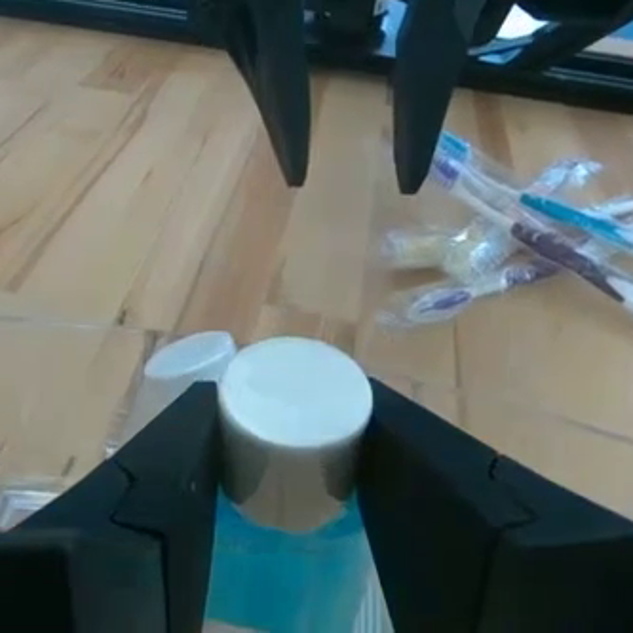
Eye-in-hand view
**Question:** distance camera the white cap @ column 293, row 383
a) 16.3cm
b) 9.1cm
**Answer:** b

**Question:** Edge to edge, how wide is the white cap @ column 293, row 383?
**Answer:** 1.9cm

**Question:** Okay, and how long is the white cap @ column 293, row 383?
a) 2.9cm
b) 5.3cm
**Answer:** a

